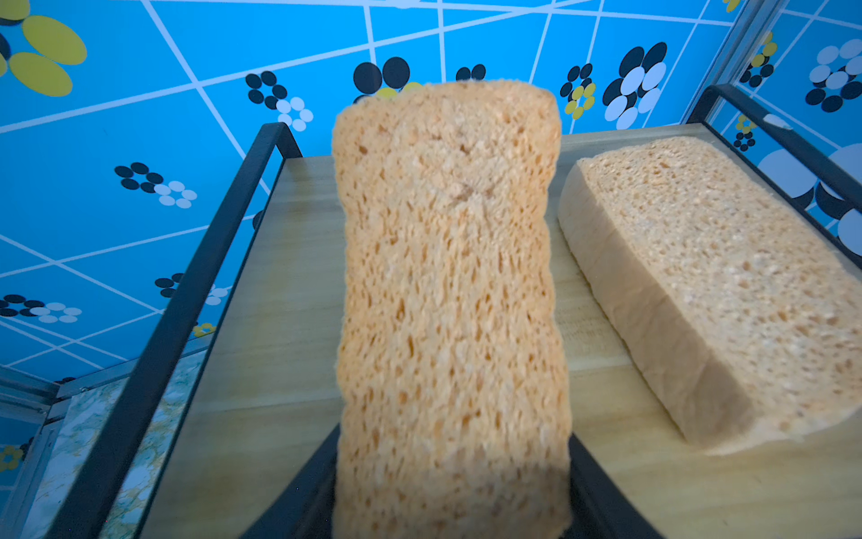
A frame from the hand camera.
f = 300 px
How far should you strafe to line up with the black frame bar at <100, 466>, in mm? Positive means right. -94
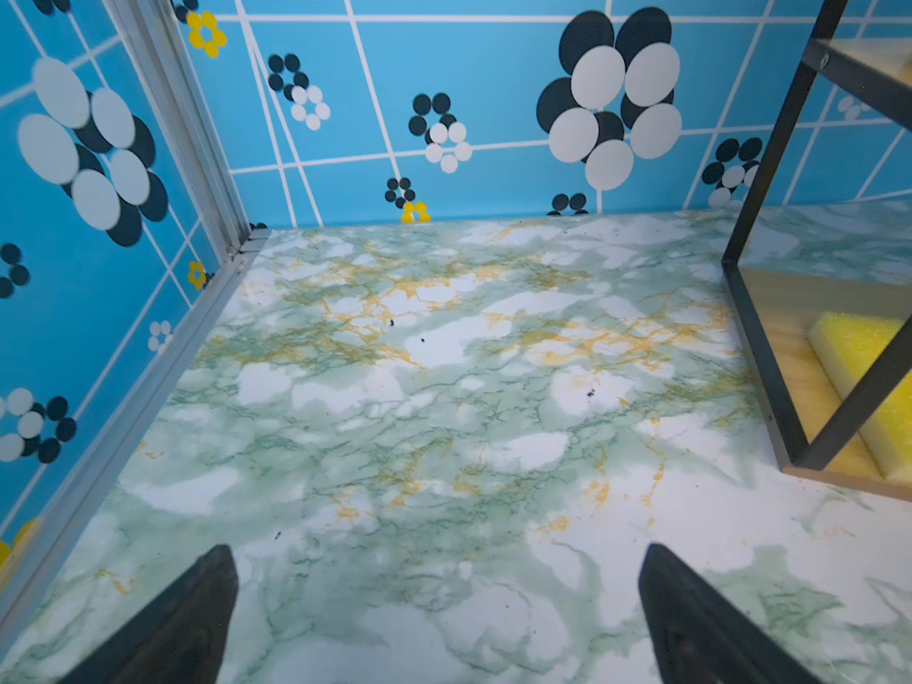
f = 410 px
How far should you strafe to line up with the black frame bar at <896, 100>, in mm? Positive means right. 218
